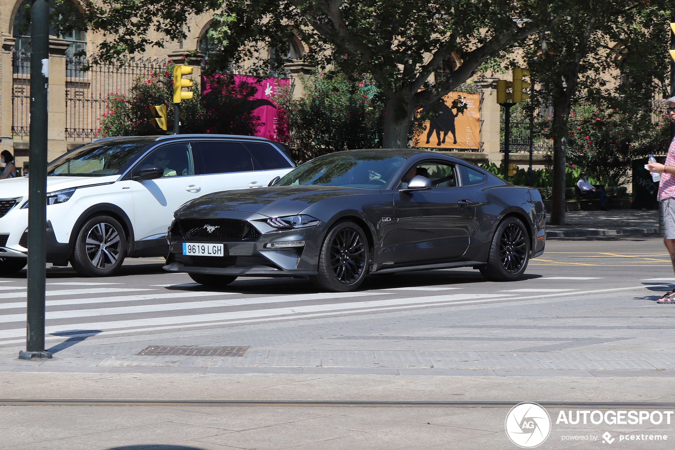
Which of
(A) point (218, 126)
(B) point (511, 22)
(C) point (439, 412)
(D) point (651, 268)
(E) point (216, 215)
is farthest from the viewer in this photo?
(A) point (218, 126)

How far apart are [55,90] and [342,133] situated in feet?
28.9

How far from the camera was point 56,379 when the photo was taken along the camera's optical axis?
5.59 metres

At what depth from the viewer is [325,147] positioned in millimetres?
30500

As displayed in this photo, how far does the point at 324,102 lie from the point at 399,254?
20526 millimetres

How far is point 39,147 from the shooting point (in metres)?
6.03

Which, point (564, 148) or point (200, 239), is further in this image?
point (564, 148)

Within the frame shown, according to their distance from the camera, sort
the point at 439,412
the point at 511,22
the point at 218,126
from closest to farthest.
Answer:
the point at 439,412 → the point at 511,22 → the point at 218,126

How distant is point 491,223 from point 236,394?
21.3 feet

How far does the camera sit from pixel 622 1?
24.0 m

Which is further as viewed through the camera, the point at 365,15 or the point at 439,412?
the point at 365,15

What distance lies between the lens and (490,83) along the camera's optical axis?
3888 cm

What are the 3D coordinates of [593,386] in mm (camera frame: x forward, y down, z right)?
(5480, 929, 1477)

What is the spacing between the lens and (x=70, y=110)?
28.2 metres

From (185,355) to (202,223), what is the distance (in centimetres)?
363

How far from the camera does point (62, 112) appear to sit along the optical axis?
2781cm

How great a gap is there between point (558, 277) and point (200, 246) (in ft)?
16.5

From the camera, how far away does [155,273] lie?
41.5 feet

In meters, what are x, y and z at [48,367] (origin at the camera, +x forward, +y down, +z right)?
(5.91, 0.89, -1.80)

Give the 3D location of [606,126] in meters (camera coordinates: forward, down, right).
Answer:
(29.94, -3.09, 8.47)

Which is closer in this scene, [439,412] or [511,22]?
[439,412]

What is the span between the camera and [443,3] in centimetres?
2233

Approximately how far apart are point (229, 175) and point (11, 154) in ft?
47.1
